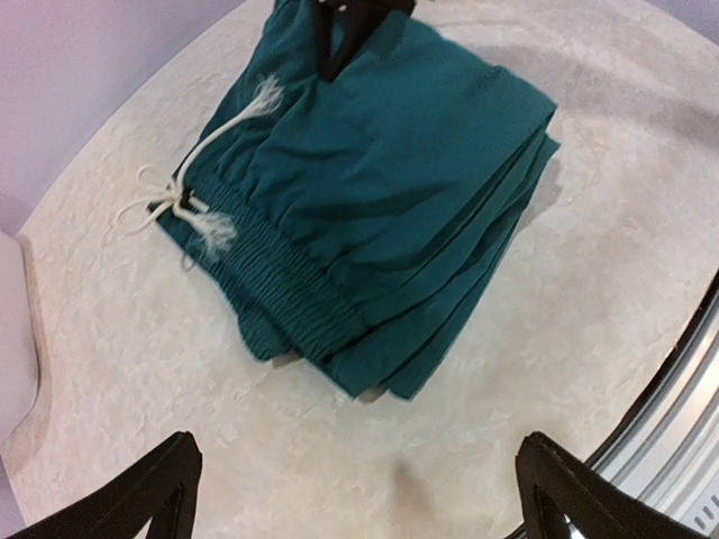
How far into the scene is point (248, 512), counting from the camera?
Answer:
25.6 cm.
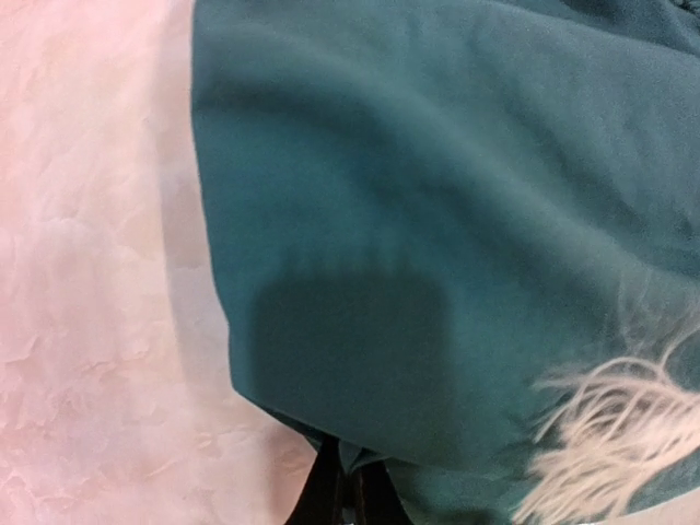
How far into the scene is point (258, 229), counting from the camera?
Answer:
10.7 cm.
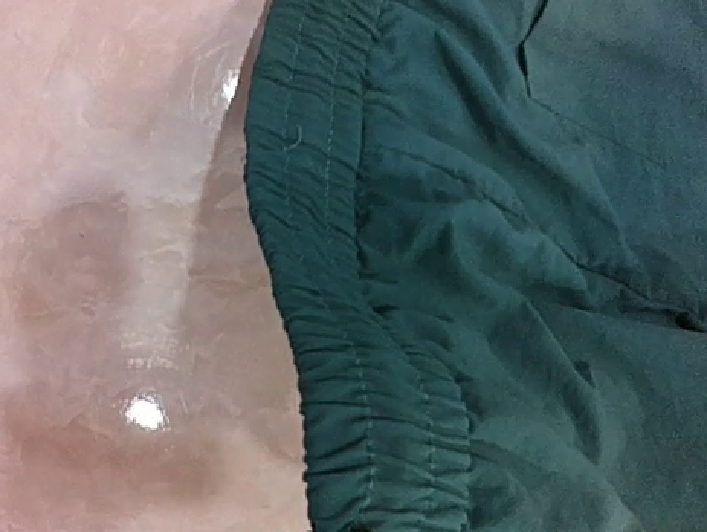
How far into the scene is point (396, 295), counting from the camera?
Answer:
21.1 cm.
